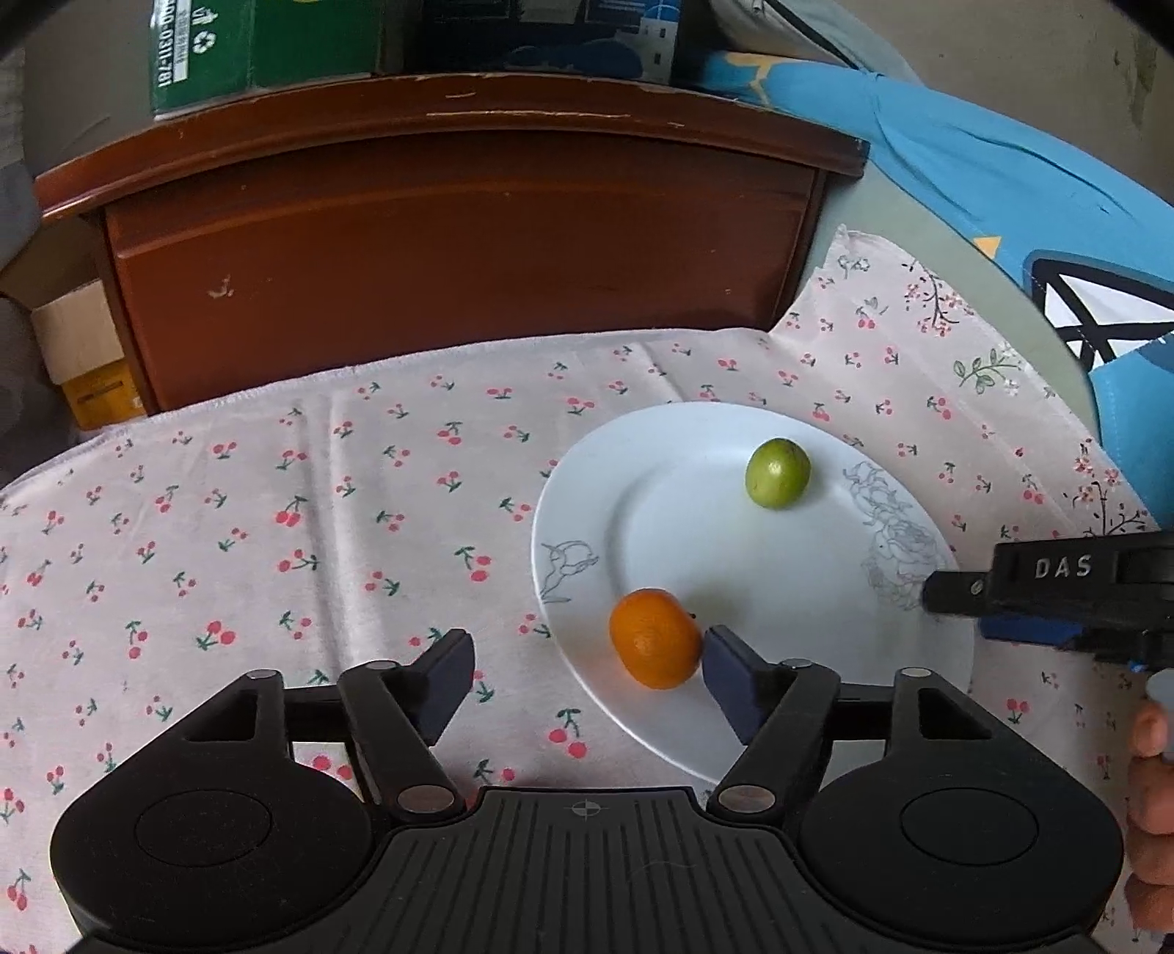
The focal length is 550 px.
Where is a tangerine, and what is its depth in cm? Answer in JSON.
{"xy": [654, 634], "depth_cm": 16.5}
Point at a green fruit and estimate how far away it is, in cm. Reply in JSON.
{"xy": [780, 468], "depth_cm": 23.7}
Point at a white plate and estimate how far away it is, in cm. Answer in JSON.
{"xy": [646, 501], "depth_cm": 24.2}
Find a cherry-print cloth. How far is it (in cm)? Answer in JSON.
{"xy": [312, 528], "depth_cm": 21.4}
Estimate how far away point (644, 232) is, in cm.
29.6
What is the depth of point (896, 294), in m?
0.290
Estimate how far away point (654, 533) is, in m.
0.231
